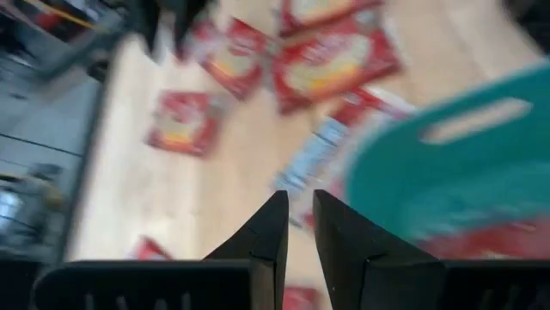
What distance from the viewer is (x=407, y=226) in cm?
25.7

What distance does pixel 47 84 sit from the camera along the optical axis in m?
3.541

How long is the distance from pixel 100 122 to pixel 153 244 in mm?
381

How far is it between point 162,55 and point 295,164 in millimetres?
455

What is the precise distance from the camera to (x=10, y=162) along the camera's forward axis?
118.10 inches

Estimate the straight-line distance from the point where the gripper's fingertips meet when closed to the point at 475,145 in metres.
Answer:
0.166

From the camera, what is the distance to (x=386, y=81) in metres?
0.332

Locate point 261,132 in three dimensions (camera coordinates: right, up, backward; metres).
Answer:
(-0.022, 0.036, -0.395)

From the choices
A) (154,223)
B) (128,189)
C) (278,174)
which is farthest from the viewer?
(128,189)

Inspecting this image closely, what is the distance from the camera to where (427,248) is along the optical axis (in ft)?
0.800

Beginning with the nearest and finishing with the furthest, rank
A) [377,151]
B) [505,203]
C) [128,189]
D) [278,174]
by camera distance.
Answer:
[377,151], [505,203], [278,174], [128,189]

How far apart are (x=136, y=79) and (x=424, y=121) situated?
24.97 inches

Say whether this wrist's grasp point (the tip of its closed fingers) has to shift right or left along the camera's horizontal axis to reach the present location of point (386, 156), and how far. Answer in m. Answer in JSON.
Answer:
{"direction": "right", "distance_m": 0.068}

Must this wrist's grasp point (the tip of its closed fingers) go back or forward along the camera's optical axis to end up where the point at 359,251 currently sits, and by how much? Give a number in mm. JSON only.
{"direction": "back", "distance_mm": 45}

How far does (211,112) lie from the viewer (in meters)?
0.463

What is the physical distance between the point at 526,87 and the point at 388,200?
0.389ft

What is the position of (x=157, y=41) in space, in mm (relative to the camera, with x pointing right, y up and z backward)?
(-127, 123, -294)

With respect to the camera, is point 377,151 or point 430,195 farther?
point 430,195

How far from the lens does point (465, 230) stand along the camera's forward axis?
0.769ft

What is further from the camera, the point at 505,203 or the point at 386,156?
the point at 505,203

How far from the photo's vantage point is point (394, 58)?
12.99 inches

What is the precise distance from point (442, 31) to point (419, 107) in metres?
0.102

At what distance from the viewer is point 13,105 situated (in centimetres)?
374.5

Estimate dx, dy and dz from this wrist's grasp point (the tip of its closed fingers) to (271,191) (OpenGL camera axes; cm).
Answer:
(-1.8, -2.4, -24.2)

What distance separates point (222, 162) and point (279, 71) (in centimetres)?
15.8

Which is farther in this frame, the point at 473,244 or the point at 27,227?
the point at 27,227

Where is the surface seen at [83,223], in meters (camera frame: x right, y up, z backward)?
(-0.365, -0.124, -0.520)
